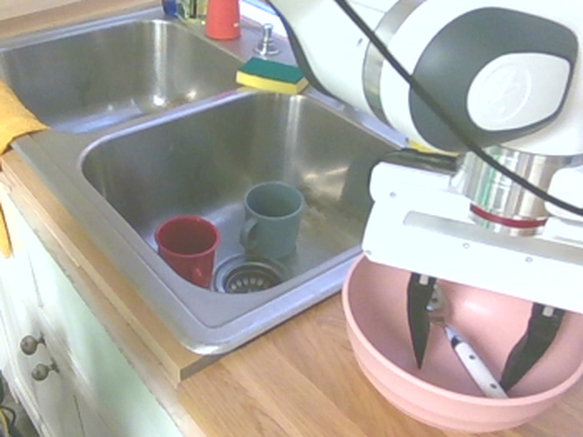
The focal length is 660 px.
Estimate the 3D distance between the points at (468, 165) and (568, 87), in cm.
9.3
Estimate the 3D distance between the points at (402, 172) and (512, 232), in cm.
8.9
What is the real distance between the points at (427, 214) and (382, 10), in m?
0.17
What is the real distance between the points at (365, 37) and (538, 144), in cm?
13.3
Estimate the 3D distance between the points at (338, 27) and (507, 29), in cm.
10.9
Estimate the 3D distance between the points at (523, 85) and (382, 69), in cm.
7.7
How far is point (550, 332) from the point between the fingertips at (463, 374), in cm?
8.7
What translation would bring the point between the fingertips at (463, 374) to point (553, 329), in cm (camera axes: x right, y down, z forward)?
4.5, -5.0, -6.1
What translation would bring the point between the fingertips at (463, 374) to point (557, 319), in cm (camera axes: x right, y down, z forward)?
4.5, -5.8, -6.5
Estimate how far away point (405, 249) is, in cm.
51.6
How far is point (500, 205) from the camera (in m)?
0.45
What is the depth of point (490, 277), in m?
0.49
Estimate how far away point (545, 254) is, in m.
0.47
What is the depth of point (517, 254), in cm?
47.9
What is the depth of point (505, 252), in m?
0.48
